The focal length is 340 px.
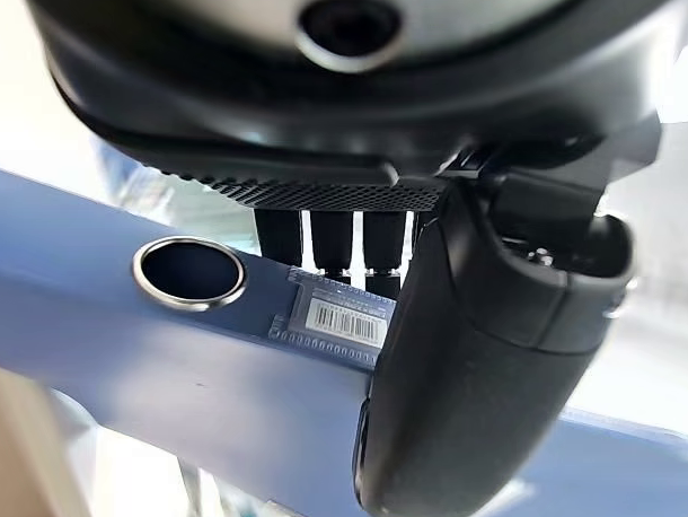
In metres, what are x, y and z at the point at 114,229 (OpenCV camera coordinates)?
(-0.077, -0.009, 0.121)

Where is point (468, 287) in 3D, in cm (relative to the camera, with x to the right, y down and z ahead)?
(2.2, 0.5, 6.0)

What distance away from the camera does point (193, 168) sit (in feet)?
0.22

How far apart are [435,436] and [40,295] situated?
0.12 m

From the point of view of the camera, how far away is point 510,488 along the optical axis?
12.6 centimetres

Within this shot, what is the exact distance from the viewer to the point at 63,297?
0.366ft

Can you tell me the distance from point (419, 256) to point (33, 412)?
0.483 ft

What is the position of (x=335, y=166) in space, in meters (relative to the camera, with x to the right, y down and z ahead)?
(-0.001, -0.017, 0.064)

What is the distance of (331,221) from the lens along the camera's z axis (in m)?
0.13

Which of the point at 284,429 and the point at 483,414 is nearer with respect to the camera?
the point at 483,414

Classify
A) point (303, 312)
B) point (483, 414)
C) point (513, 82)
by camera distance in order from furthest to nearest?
point (303, 312) > point (483, 414) > point (513, 82)

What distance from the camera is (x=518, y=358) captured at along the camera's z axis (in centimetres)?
6.1

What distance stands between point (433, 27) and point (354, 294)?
0.08 meters

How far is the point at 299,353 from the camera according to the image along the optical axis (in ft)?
0.35

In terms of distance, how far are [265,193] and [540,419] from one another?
0.08 m

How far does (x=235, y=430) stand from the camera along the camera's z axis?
13.2cm

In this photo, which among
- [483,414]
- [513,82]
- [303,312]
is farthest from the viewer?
[303,312]

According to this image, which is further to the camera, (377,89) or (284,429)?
(284,429)

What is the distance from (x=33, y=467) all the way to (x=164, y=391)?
56 mm

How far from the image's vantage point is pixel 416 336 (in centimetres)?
7.5

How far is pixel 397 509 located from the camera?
3.64 inches

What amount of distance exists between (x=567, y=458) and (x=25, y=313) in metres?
0.19

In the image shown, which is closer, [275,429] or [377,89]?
[377,89]
